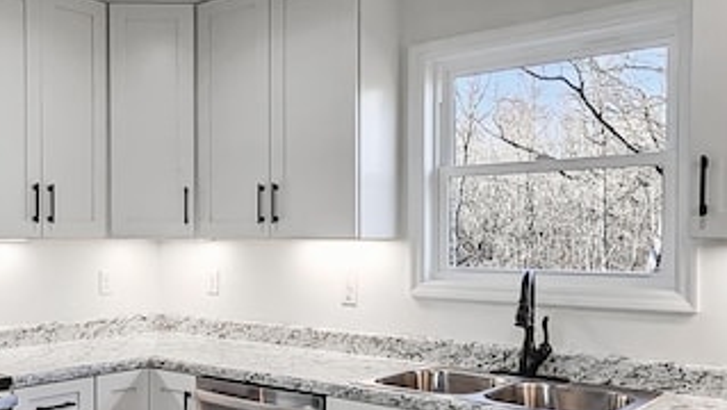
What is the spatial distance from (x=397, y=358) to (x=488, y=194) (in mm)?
699

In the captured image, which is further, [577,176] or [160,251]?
[160,251]

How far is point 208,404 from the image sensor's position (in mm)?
2782

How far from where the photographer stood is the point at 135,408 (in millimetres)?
2942

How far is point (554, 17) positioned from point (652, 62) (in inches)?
13.5

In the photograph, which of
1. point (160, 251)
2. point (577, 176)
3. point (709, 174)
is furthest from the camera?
point (160, 251)

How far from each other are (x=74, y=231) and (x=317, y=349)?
1113mm

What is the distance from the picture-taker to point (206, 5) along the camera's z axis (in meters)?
3.30

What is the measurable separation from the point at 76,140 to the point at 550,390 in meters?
2.01

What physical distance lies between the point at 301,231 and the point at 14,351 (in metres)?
1.29

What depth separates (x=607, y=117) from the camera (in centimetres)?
286

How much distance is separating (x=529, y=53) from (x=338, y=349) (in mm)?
1318

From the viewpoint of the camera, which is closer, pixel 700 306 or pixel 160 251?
pixel 700 306

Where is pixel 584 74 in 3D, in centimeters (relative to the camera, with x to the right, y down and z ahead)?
(73, -44, 290)

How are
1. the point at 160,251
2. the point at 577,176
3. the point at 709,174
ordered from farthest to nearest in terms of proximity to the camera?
the point at 160,251 > the point at 577,176 > the point at 709,174

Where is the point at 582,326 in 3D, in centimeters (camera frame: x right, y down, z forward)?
(70, 41, 275)

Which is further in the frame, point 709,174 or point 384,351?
point 384,351

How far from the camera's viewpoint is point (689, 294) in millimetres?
2577

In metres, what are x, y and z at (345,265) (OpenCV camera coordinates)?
(-0.08, 0.25, 3.24)

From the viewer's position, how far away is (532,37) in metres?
2.91

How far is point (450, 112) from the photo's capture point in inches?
123

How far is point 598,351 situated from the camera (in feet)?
8.91

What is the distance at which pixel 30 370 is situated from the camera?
262 centimetres
